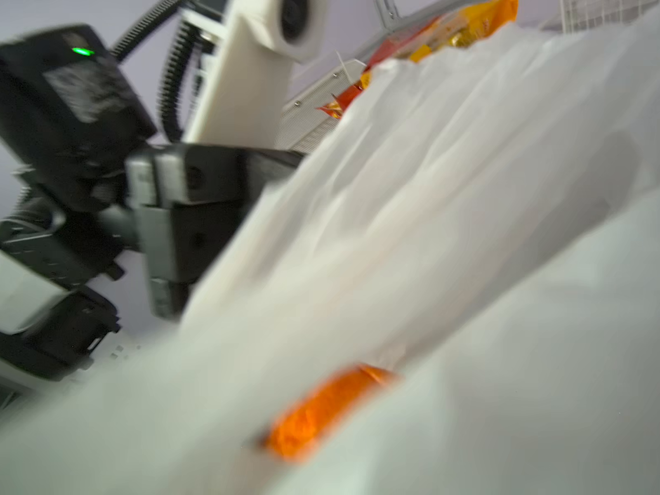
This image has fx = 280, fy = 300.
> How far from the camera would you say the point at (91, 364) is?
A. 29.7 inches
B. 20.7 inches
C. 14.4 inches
C.
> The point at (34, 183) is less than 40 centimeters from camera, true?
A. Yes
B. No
A.
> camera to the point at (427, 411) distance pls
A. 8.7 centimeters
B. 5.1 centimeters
B.
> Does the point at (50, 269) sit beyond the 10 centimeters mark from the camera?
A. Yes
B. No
A.
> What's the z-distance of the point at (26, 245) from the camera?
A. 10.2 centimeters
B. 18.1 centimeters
B.
